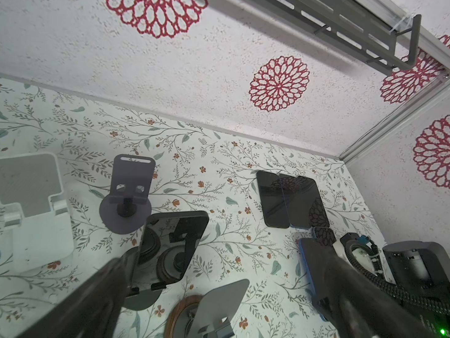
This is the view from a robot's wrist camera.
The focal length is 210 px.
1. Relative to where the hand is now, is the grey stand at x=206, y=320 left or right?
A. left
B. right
A
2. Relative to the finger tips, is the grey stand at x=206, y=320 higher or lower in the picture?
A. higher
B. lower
B
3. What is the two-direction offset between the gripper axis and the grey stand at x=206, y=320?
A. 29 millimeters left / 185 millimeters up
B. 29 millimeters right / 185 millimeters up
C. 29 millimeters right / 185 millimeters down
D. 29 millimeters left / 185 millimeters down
D
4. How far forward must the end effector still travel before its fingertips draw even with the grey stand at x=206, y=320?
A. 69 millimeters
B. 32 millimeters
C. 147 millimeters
A
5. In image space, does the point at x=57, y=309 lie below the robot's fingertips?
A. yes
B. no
A
